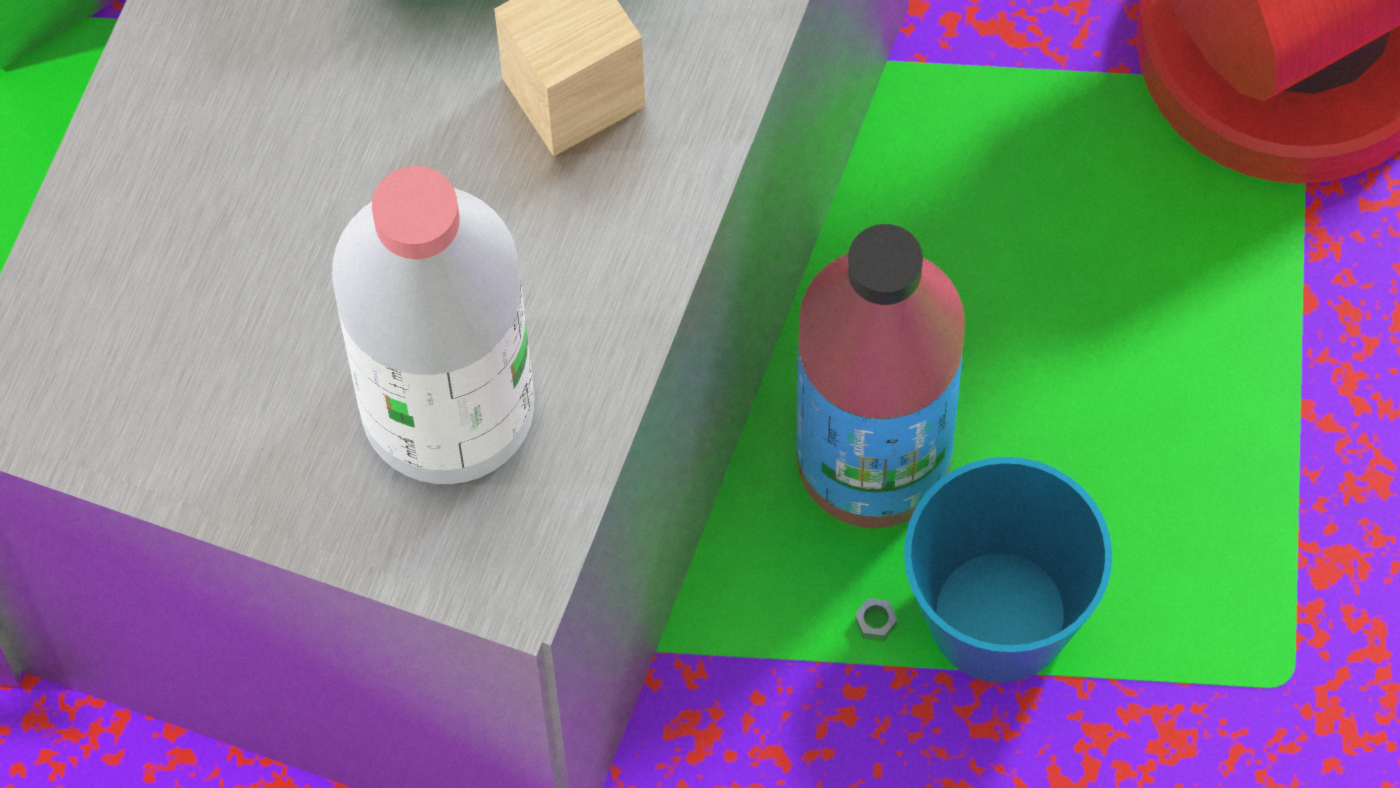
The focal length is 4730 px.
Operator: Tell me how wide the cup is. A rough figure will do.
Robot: Something like 0.1 m.
